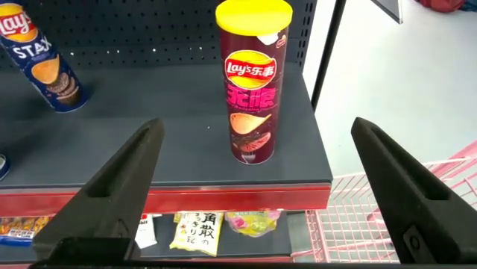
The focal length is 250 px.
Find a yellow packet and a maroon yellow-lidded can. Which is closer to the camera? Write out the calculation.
Yellow packet: pixel (199, 225), depth ~ 69.9 cm
Maroon yellow-lidded can: pixel (254, 21), depth ~ 20.5 cm
Compare the depths: 20.5 < 69.9
Answer: maroon yellow-lidded can
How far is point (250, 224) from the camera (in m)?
0.655
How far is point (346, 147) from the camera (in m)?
1.570
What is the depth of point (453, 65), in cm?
199.8
